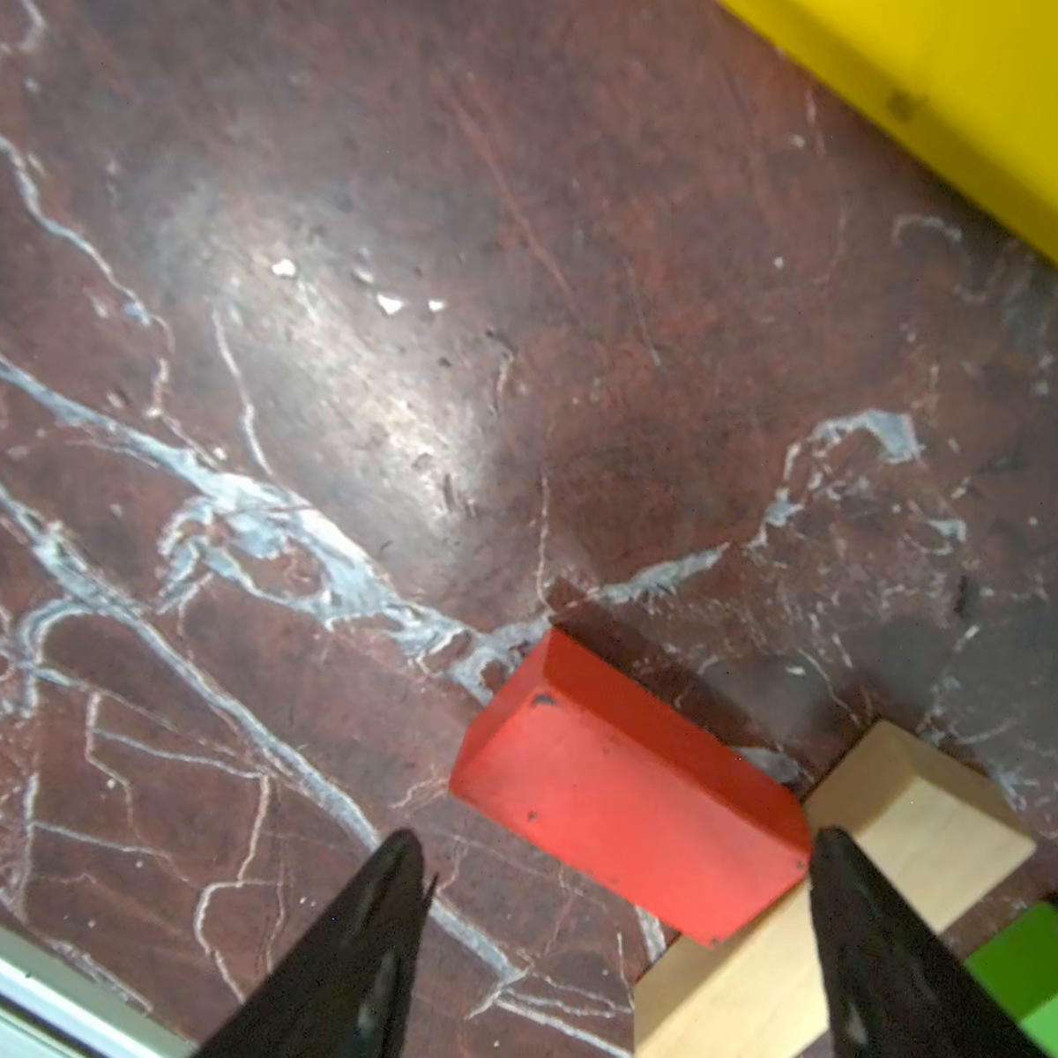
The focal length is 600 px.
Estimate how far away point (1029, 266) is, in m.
0.08
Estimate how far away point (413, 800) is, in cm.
12.3
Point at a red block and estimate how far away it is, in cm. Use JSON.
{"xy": [584, 765], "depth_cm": 9.8}
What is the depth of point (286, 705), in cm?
11.5
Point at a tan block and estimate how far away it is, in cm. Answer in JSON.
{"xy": [725, 1001], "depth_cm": 12.2}
